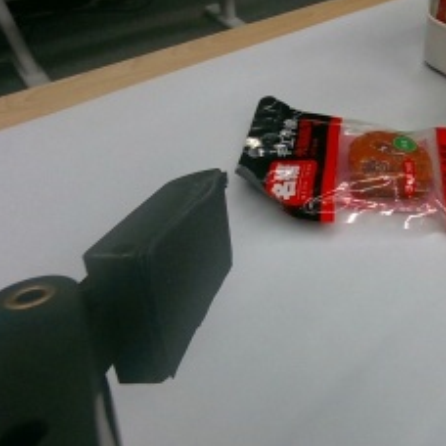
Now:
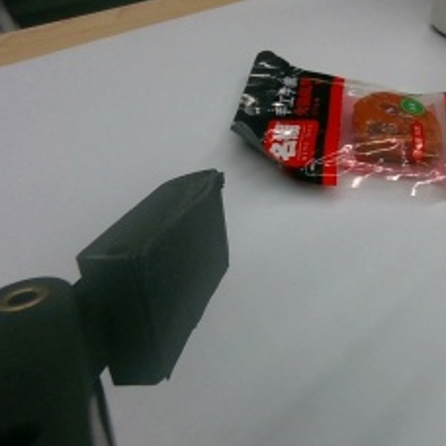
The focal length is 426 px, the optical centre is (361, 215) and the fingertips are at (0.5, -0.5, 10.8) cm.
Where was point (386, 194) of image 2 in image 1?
[380, 229]
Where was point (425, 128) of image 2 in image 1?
[416, 164]
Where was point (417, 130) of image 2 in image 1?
[409, 166]
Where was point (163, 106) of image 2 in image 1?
[174, 152]
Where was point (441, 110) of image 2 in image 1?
[432, 145]
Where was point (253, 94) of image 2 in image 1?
[256, 137]
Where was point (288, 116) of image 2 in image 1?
[289, 157]
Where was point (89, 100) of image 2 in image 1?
[107, 148]
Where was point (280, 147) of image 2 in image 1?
[281, 187]
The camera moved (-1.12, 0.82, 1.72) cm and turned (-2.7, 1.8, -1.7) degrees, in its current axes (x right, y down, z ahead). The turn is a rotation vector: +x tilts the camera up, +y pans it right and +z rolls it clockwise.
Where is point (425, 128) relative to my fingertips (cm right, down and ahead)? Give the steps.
In image 1: (416, 164)
Lens distortion: small
With the camera's turn undone = (416, 164) rotated by (2.7, -1.8, 1.7) degrees = (405, 145)
Disparity in x = 405 - 425 = -20 px
Pixels from centre = 405 - 361 = 44 px
Depth = (focal length * move right - pixels from centre * move ahead) / disparity = (426 * (-1.12) - 44 * 1.72) / (-20) = (-477.12 - 75.68) / (-20) = -552.8 / (-20) = 27.6 cm
Right of the camera = (x - centre x) * depth / focal length = (425 - 361) * 27.6 / 426 = 4.1 cm
Down from the camera = (y - centre y) * depth / focal length = (128 - 215) * 27.6 / 426 = -5.6 cm
Offset = (right, down, depth) - fingertips = (4.1, -5.6, 27.6) - (0.5, -0.5, 10.8) = (3.6, -5.1, 16.8) cm
Would the fingertips close on that exact spot? no
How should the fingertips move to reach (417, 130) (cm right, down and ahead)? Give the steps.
In image 1: (409, 166)
Lens distortion: small
With the camera's turn undone = (409, 166) rotated by (2.7, -1.8, 1.7) degrees = (397, 147)
Disparity in x = 397 - 417 = -20 px
Pixels from centre = 397 - 361 = 36 px
Depth = (focal length * move right - pixels from centre * move ahead) / disparity = (426 * (-1.12) - 36 * 1.72) / (-20) = (-477.12 - 61.92) / (-20) = -539.04 / (-20) = 27.0 cm
Right of the camera = (x - centre x) * depth / focal length = (417 - 361) * 27.0 / 426 = 3.5 cm
Down from the camera = (y - centre y) * depth / focal length = (130 - 215) * 27.0 / 426 = -5.4 cm
Offset = (right, down, depth) - fingertips = (3.5, -5.4, 27.0) - (0.5, -0.5, 10.8) = (3.0, -4.9, 16.2) cm
Would the fingertips close on that exact spot? no
